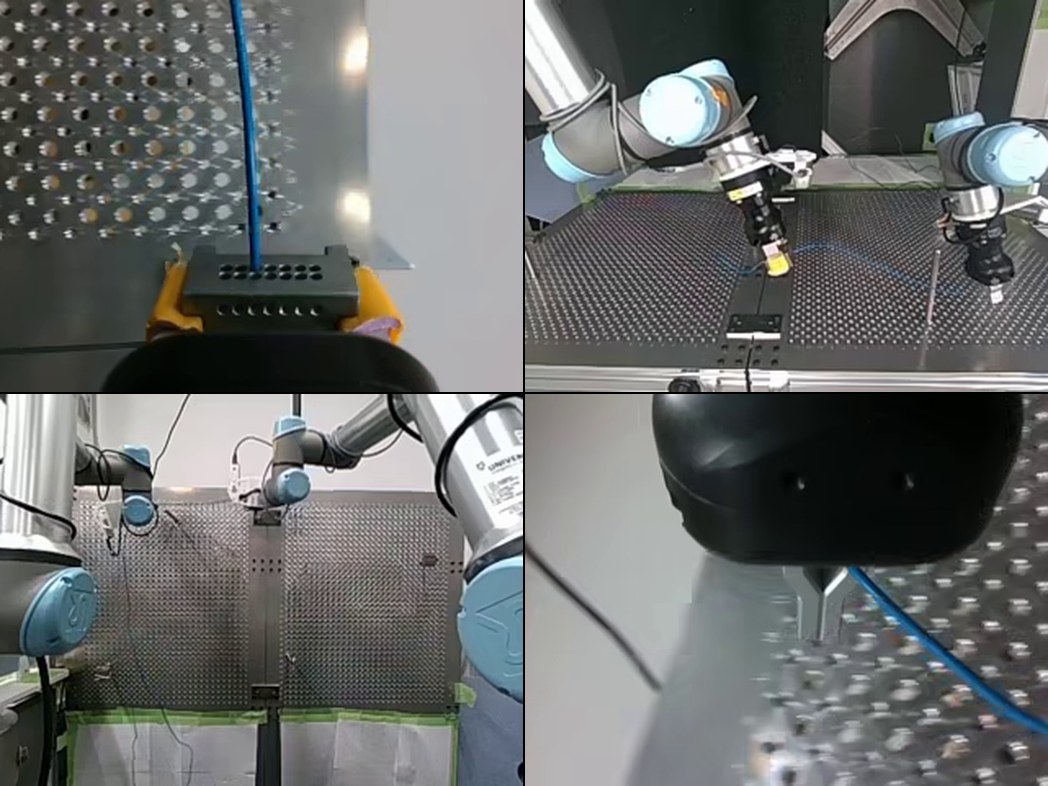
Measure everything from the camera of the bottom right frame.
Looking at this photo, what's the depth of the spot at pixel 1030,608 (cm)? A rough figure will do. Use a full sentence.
From the viewpoint of this photo, the spot at pixel 1030,608 is 21 cm away.
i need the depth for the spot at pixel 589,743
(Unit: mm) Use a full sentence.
In this image, the depth of the spot at pixel 589,743 is roughly 229 mm.
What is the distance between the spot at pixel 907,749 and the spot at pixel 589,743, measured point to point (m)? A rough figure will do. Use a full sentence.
The direct distance between the spot at pixel 907,749 and the spot at pixel 589,743 works out to 0.14 m.
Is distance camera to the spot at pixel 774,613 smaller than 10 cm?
No
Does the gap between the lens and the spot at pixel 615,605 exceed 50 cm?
No
